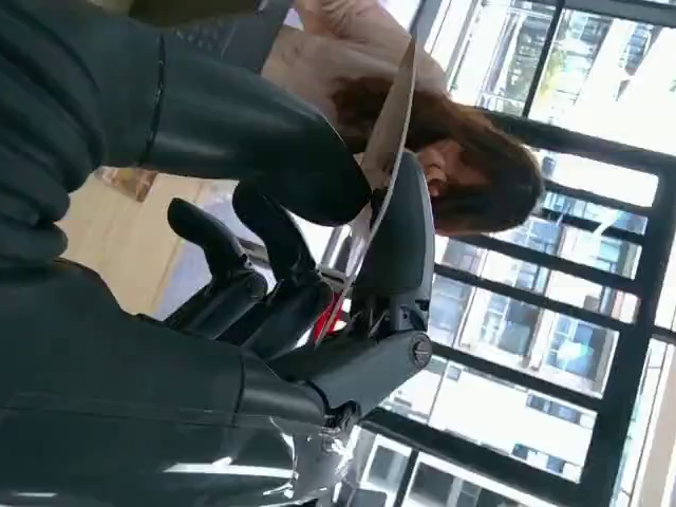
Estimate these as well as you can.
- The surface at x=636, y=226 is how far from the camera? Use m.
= 2.95
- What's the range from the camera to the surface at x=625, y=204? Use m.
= 3.01
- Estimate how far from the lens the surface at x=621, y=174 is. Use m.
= 3.05
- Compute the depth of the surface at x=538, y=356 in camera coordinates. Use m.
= 3.08
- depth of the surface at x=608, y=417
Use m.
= 2.75
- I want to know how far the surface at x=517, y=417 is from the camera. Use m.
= 3.03
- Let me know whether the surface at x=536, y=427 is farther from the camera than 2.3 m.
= yes
